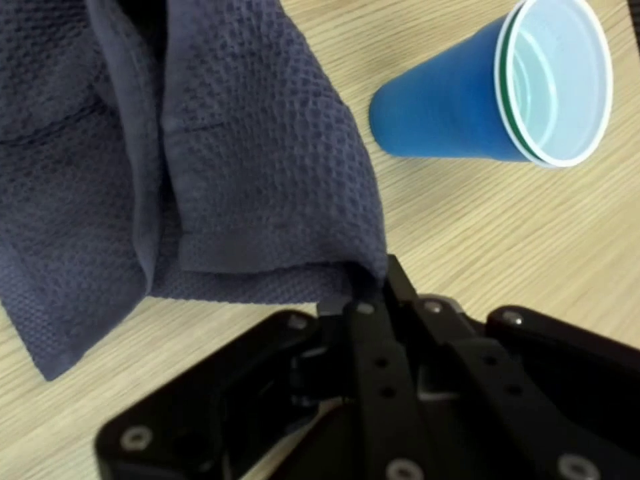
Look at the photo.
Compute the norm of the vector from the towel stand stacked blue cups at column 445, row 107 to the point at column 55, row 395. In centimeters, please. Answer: The distance is about 26.6 cm.
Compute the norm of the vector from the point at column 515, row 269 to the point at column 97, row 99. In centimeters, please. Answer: The distance is about 36.7 cm.
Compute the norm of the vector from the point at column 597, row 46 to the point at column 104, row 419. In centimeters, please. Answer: The distance is about 34.7 cm.
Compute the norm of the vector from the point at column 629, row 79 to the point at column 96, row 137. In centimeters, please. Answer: The distance is about 53.9 cm.
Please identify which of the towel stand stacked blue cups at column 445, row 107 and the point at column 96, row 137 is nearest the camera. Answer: The point at column 96, row 137, it seems.
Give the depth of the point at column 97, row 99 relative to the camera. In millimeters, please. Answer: 242 mm or so.
